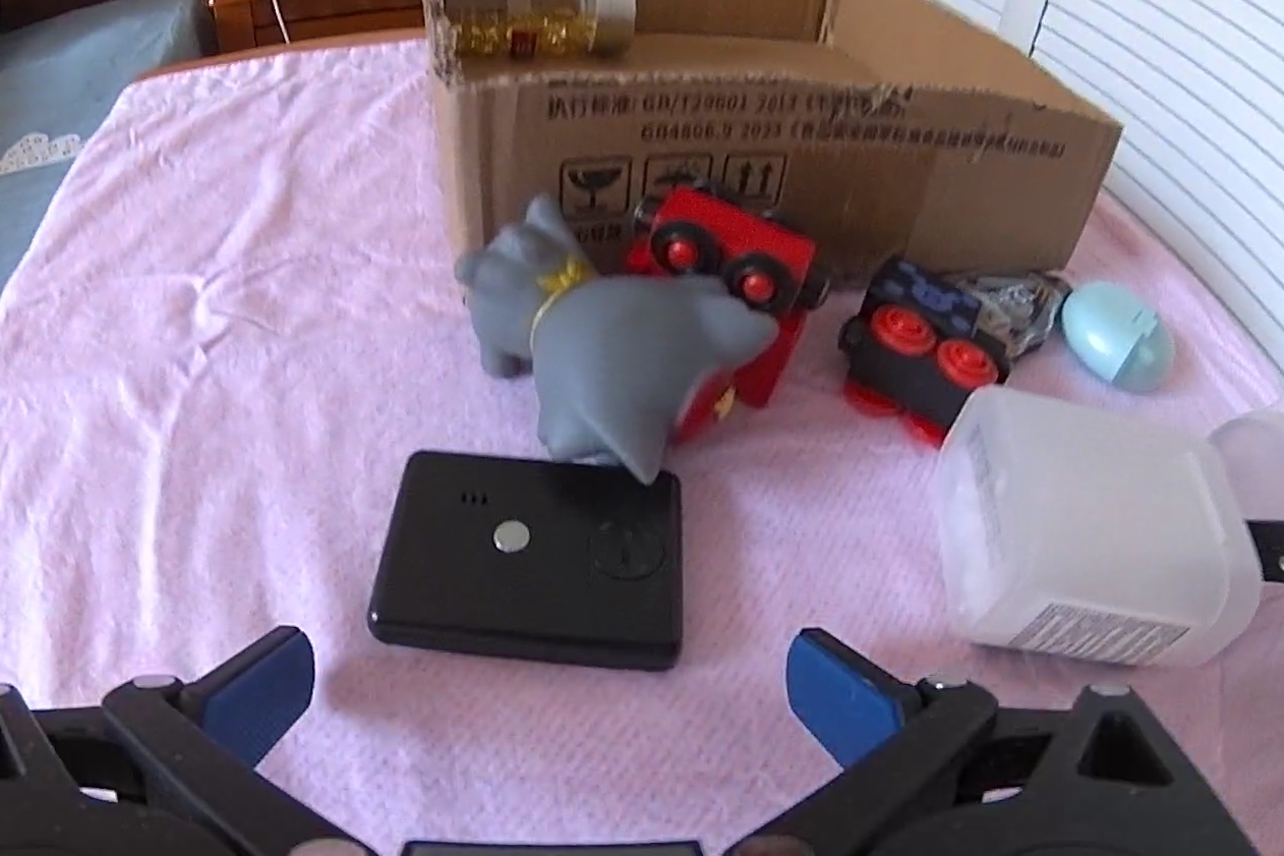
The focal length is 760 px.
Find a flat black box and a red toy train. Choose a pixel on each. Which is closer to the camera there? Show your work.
Flat black box: at (529, 575), depth ≈ 16.4 cm
Red toy train: at (721, 272), depth ≈ 18.7 cm
Comparison: 16.4 < 18.7
Closer: flat black box
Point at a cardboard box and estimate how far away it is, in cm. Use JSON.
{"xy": [774, 117], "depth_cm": 19.3}
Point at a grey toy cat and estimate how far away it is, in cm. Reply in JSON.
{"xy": [611, 341], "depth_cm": 17.0}
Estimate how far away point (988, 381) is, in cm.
18.7
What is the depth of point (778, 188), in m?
0.21
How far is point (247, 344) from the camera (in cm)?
22.0
